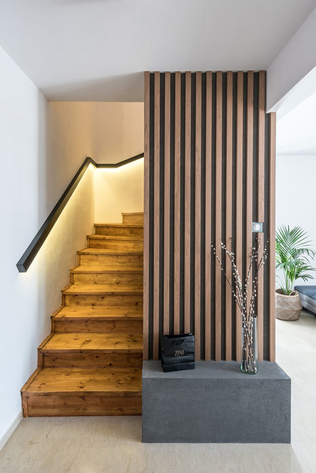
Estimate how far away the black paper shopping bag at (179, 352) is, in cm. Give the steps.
Edge pixels: (178, 334), (178, 370)
True span ≈ 24.7 cm
Span in pixels = 370 - 334 = 36 px
Focal length ≈ 300 px
Depth = focal length × true span / span in pixels = 300 × 24.7 / 36 = 205.8 cm
